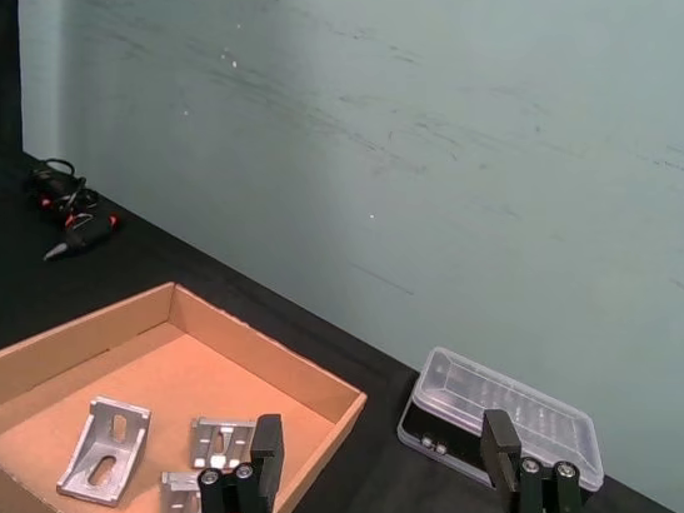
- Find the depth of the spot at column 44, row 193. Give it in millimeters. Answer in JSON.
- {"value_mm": 539}
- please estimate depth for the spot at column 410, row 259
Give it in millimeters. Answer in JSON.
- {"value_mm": 770}
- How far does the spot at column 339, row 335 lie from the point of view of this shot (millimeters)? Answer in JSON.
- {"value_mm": 518}
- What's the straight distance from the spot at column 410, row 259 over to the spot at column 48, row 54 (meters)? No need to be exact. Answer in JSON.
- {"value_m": 0.84}
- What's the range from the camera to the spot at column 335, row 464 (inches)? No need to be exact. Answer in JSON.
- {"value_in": 14}
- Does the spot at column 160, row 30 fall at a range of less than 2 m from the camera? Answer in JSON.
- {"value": true}
